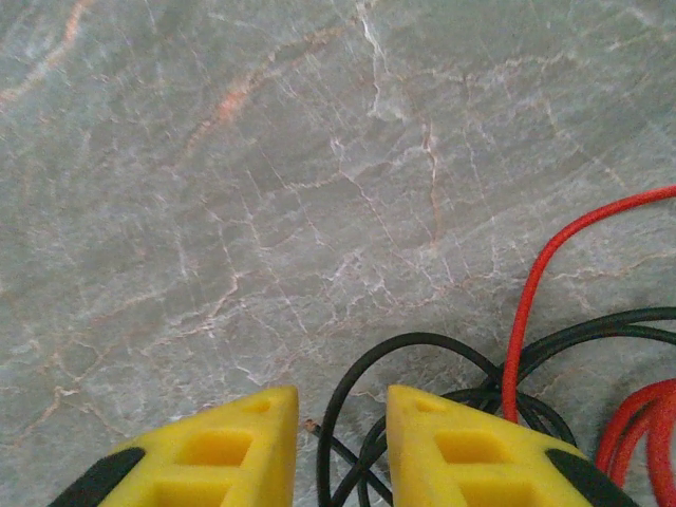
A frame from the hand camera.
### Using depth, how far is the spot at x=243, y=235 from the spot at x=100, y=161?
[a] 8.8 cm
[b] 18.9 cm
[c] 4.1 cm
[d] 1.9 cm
[a] 8.8 cm

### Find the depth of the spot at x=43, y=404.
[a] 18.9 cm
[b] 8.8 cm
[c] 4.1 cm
[a] 18.9 cm

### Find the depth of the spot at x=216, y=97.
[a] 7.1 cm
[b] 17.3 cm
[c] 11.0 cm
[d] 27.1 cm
[b] 17.3 cm

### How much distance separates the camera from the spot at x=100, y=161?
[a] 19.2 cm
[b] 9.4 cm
[a] 19.2 cm

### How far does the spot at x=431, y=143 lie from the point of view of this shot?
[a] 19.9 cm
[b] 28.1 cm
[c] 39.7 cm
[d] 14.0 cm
[d] 14.0 cm

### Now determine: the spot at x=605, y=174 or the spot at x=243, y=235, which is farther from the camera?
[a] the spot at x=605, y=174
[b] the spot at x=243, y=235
[b] the spot at x=243, y=235

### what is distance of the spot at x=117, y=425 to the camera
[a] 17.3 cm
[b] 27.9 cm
[a] 17.3 cm

